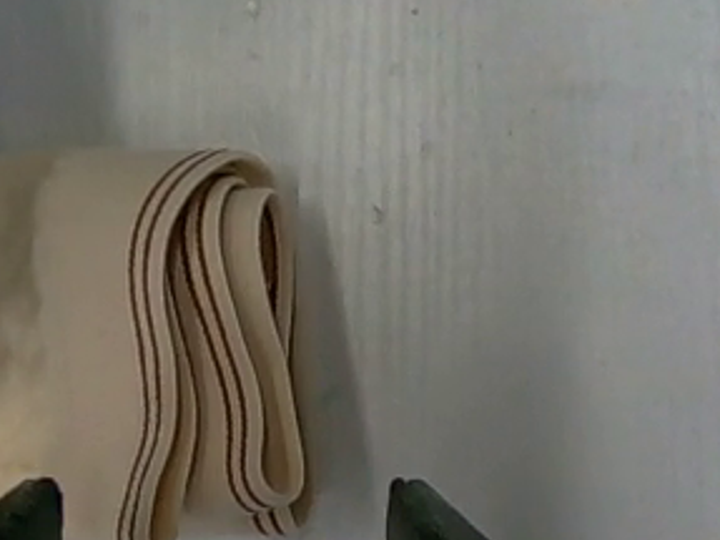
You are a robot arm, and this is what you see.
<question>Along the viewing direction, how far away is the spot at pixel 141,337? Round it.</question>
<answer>17 cm</answer>
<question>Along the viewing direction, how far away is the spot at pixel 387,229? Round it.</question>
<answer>19 cm</answer>
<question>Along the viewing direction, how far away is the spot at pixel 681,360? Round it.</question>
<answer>18 cm</answer>
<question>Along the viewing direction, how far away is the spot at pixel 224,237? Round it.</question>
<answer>18 cm</answer>
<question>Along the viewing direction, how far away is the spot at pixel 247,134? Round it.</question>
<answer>20 cm</answer>
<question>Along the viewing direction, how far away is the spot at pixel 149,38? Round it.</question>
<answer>21 cm</answer>
